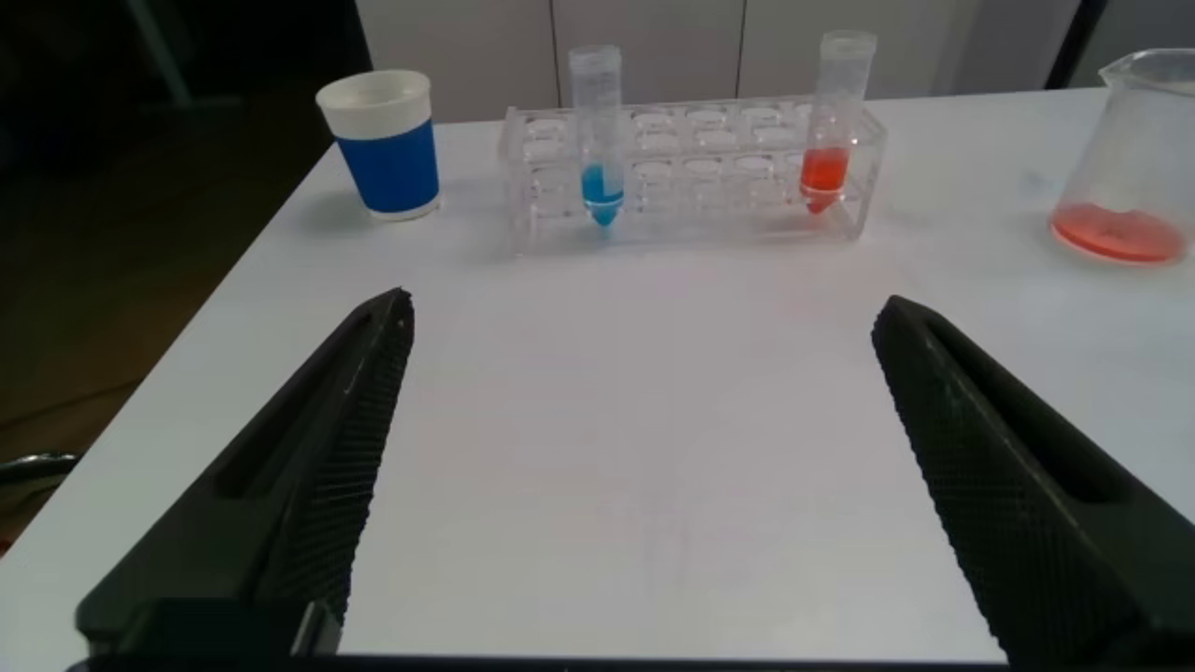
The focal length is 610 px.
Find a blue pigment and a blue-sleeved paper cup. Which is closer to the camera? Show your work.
Blue pigment: pixel (604, 204), depth ≈ 39.7 cm
Blue-sleeved paper cup: pixel (393, 185), depth ≈ 44.0 cm
Comparison: 39.7 < 44.0
Closer to the camera: blue pigment
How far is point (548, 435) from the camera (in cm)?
29.6
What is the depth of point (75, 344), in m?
1.606
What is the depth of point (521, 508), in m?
0.266
